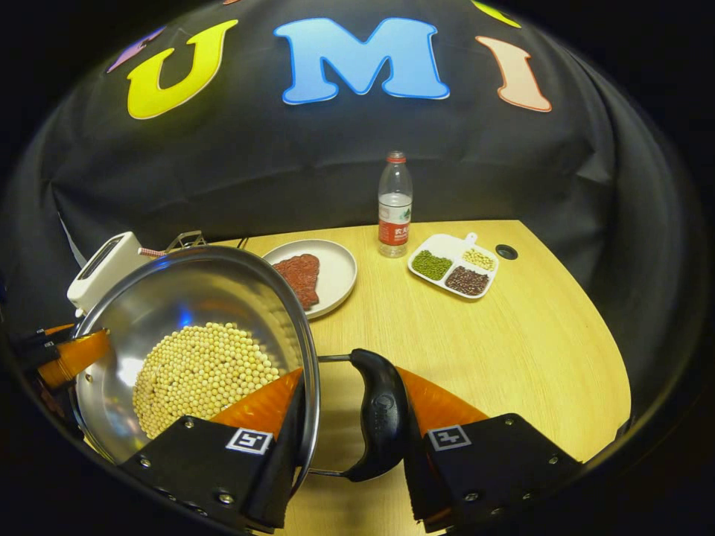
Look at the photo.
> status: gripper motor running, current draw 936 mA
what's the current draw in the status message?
936 mA
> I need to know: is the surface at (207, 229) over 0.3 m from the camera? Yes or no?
yes
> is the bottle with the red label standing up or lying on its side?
standing upright
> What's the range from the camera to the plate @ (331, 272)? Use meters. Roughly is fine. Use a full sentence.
In this image, the depth of the plate @ (331, 272) is roughly 0.45 m.
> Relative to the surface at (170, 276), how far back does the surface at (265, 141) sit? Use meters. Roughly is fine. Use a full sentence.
The depth gap between the surface at (170, 276) and the farther surface at (265, 141) is 0.23 m.
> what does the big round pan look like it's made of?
it looks like it's made of shiny metal, probably stainless steel.
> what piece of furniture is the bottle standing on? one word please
table
